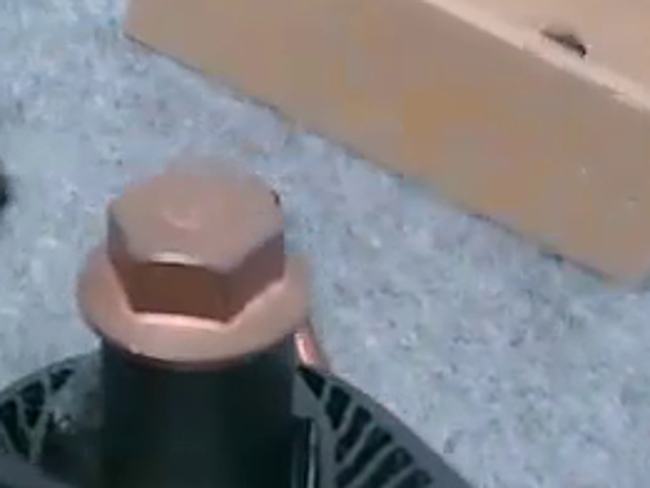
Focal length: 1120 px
Which has the lower depth value, the point at (626,13) or the copper bolt located at (190,270)? copper bolt located at (190,270)
Along the viewing direction, how far away is the point at (322,65)? (in centimeters) Number only. 34.2
Which sits closer to the camera, the point at (407,187) or the point at (155,280), in this frame? point at (155,280)
How far does the copper bolt located at (190,270) sit from the point at (407,187)? (in centimeters) Number only. 27.3
Can you tell how far the point at (197,31) is from the camera? (in centimeters) Number only. 35.0
Of the point at (205,225) and the point at (13,33), which lies nearer to the camera? point at (205,225)
